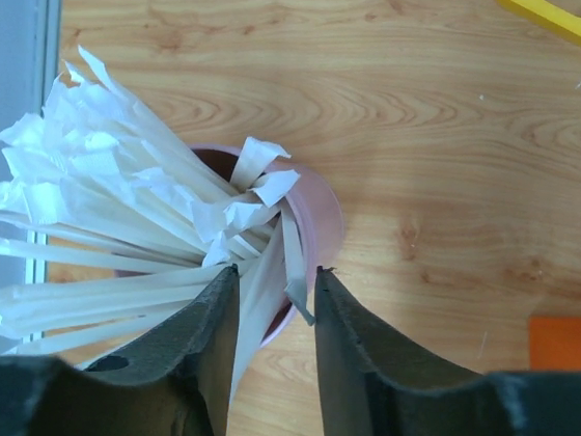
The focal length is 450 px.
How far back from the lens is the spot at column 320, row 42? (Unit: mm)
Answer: About 353 mm
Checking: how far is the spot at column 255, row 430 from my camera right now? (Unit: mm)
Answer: About 384 mm
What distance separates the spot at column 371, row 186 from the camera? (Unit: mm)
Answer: About 351 mm
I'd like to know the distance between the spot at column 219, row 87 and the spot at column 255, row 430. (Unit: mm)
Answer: About 294 mm
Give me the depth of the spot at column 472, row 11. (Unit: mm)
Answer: About 329 mm
